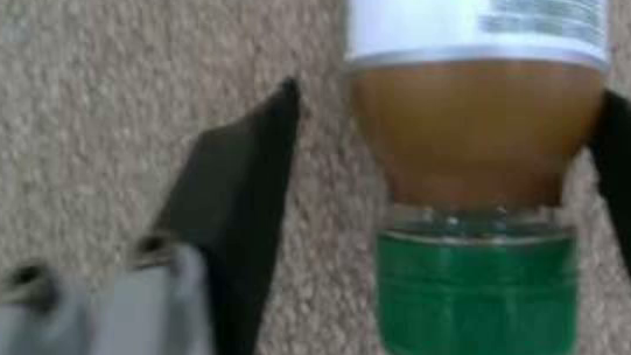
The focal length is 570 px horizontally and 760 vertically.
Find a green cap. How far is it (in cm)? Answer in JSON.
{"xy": [474, 308], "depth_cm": 9.7}
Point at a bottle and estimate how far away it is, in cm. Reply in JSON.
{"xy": [477, 7], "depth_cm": 10.1}
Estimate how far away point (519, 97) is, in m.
0.100
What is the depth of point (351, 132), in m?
0.146
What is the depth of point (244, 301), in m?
0.088
